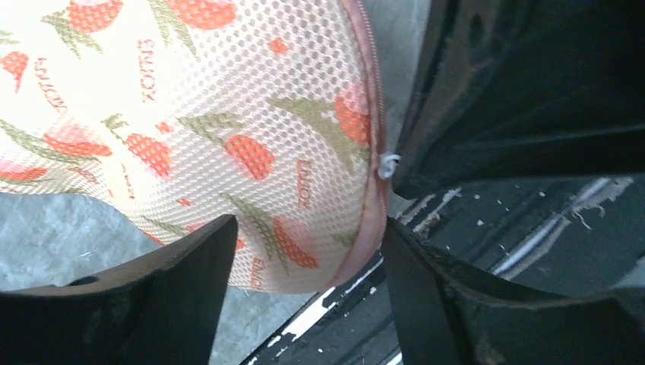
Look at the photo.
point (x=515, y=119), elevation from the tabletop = 113 millimeters
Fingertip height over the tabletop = 56 millimeters
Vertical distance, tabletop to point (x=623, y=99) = 124 millimeters
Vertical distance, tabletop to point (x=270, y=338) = 0 millimeters
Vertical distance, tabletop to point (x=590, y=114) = 120 millimeters
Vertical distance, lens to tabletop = 202 millimeters
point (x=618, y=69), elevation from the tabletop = 125 millimeters
